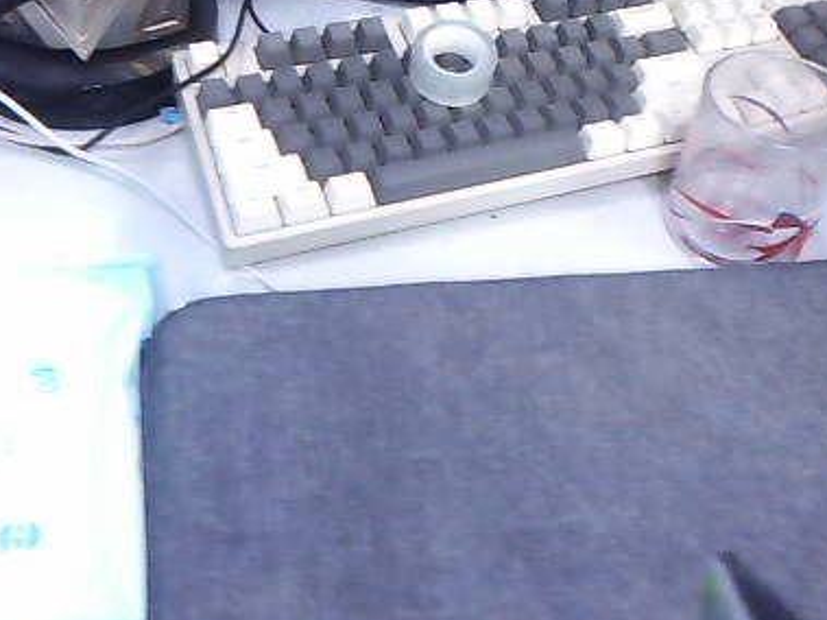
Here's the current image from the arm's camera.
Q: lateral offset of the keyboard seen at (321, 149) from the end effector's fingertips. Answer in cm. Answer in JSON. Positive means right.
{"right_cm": -4.4}
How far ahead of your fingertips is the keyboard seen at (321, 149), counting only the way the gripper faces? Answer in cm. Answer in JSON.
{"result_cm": 37.8}
